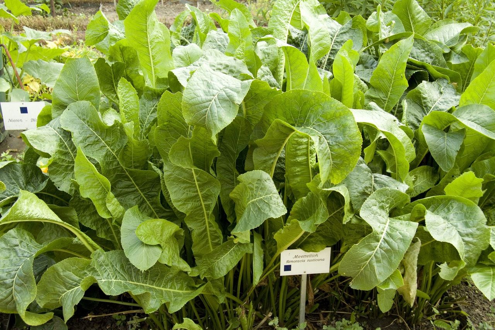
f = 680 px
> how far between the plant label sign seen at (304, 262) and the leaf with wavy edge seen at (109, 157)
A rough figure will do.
2 ft
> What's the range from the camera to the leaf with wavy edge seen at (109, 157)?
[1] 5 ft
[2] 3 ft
1
